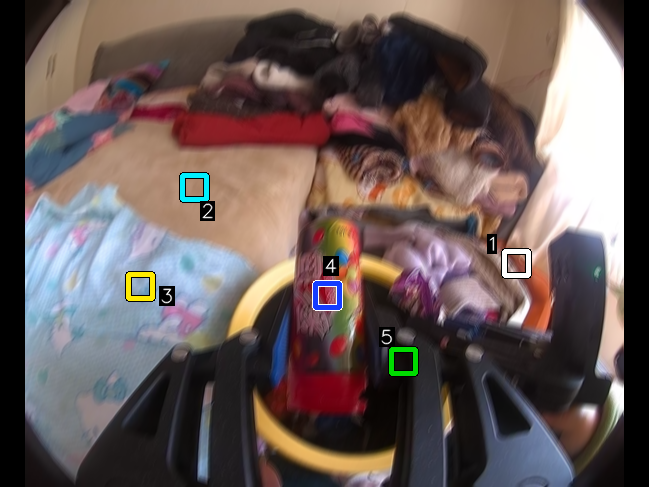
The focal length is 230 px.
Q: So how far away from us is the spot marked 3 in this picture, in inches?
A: approx. 8.3 inches
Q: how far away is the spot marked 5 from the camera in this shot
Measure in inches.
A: approx. 2.7 inches
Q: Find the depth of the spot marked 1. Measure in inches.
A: approx. 25.1 inches
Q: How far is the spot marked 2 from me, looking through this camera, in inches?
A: approx. 16.7 inches
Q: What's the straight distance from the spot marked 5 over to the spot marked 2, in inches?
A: approx. 19.3 inches
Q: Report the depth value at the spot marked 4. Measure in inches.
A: approx. 3.7 inches
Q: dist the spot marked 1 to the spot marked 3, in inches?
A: approx. 40.8 inches
